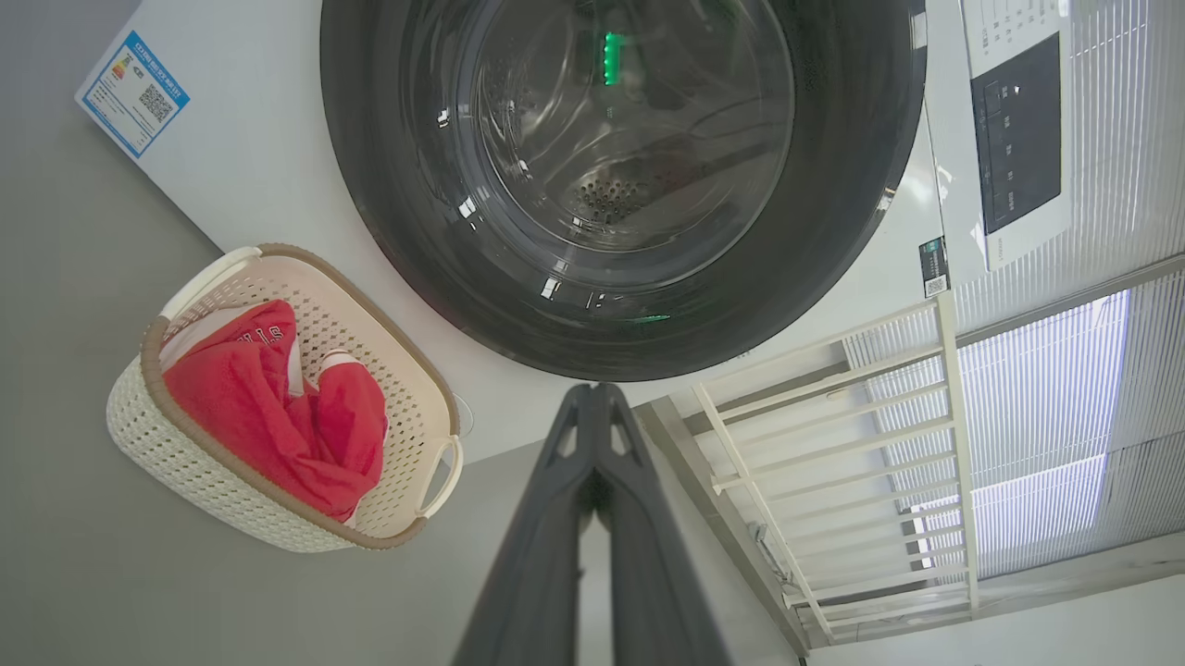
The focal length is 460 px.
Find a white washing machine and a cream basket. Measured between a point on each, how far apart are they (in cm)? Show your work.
White washing machine: at (631, 191), depth ≈ 45.3 cm
Cream basket: at (261, 274), depth ≈ 42.0 cm
Gap across the image ≈ 36.1 cm
Depth gap = 45.3 - 42.0 = 3.3 cm
Straight-line distance = sqrt(gap across the image^2 + depth gap^2) = sqrt(36.1^2 + 3.3^2) = 36.3 cm
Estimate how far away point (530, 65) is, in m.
0.41
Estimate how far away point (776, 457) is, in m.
1.81
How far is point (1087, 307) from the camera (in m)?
1.41
